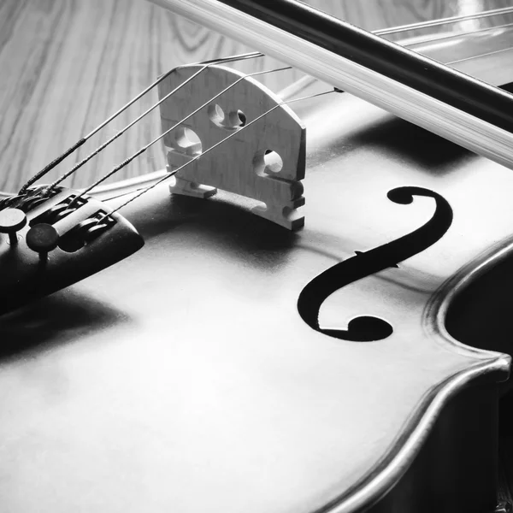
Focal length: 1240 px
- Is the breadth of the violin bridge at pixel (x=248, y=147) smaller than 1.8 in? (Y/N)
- Y
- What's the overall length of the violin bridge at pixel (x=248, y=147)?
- 1.9 in
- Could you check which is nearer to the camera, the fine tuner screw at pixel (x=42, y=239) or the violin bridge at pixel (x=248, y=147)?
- the fine tuner screw
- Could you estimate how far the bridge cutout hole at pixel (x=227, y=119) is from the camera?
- 12.3 in
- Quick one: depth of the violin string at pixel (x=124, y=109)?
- 11.7 in
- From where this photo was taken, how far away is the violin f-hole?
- 11.4 in
